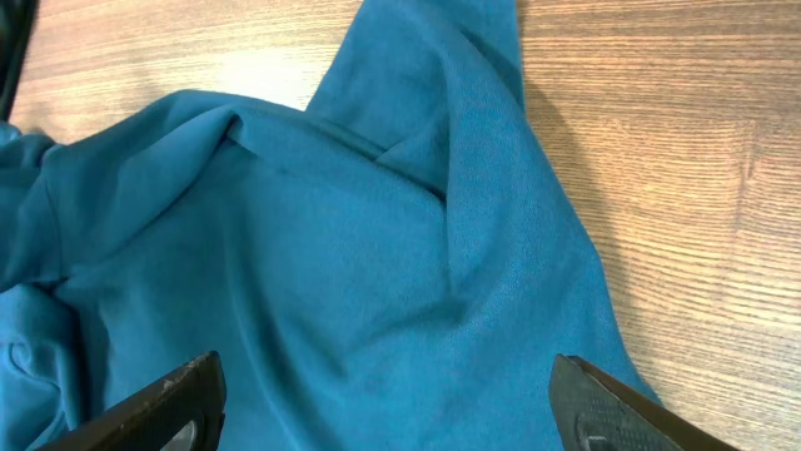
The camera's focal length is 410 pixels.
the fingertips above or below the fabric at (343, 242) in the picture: below
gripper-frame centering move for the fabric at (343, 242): left 1.4in, down 2.0in
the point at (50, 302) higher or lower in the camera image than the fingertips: higher
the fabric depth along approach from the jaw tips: 6.6in
